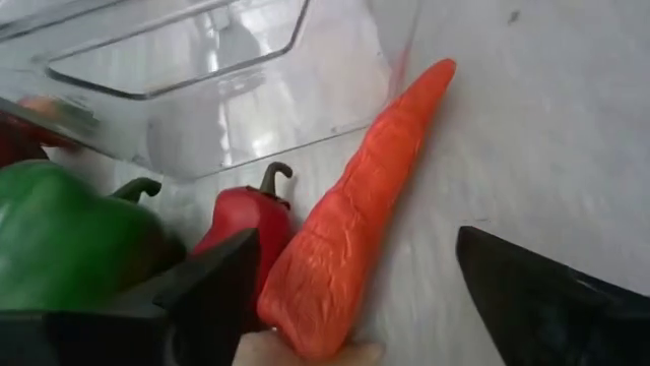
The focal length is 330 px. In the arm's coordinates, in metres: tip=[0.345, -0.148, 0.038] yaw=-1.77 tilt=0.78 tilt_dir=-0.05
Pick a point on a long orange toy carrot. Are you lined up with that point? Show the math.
Long orange toy carrot: at (355, 229)
Where the gripper would land if lowered straight down: (360, 252)
Offset right in the image ≈ -0.002 m
Offset up in the image ≈ 0.009 m
Image right, in the arm's axes = (cos(yaw), sin(yaw)) = (cos(-1.77), sin(-1.77)) = (-0.198, -0.980)
Image up, in the arm's axes = (-sin(yaw), cos(yaw)) = (0.980, -0.198)
Move = offset right × image right + offset up × image up = -0.002 × (-0.198, -0.980) + 0.009 × (0.980, -0.198) = (0.009, 0.000) m
Goal = tip + move = (0.345, -0.148) + (0.009, 0.000) = (0.354, -0.148) m
Length of the move = √(0.009² + 0.000²) = 0.009 m
Lined up (within 0.02 m)? 0.009 < 0.02, so yes
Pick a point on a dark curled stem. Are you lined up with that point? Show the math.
Dark curled stem: at (269, 181)
Where the gripper would land if lowered straight down: (360, 252)
Offset right in the image ≈ -0.043 m
Offset up in the image ≈ 0.038 m
Image right, in the arm's axes = (cos(yaw), sin(yaw)) = (cos(-1.77), sin(-1.77)) = (-0.198, -0.980)
Image up, in the arm's axes = (-sin(yaw), cos(yaw)) = (0.980, -0.198)
Move = offset right × image right + offset up × image up = -0.043 × (-0.198, -0.980) + 0.038 × (0.980, -0.198) = (0.046, 0.035) m
Goal = tip + move = (0.345, -0.148) + (0.046, 0.035) = (0.391, -0.113) m
Length of the move = √(0.046² + 0.035²) = 0.058 m
Lined up (within 0.02 m)? 0.058 ≥ 0.02, so no
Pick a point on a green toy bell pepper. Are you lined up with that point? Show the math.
Green toy bell pepper: at (61, 239)
Where the gripper would land if lowered straight down: (360, 252)
Offset right in the image ≈ -0.094 m
Offset up in the image ≈ -0.001 m
Image right, in the arm's axes = (cos(yaw), sin(yaw)) = (cos(-1.77), sin(-1.77)) = (-0.198, -0.980)
Image up, in the arm's axes = (-sin(yaw), cos(yaw)) = (0.980, -0.198)
Move = offset right × image right + offset up × image up = -0.094 × (-0.198, -0.980) + (-0.001) × (0.980, -0.198) = (0.018, 0.092) m
Goal = tip + move = (0.345, -0.148) + (0.018, 0.092) = (0.363, -0.056) m
Length of the move = √(0.018² + 0.092²) = 0.094 m
Lined up (within 0.02 m)? 0.094 ≥ 0.02, so no
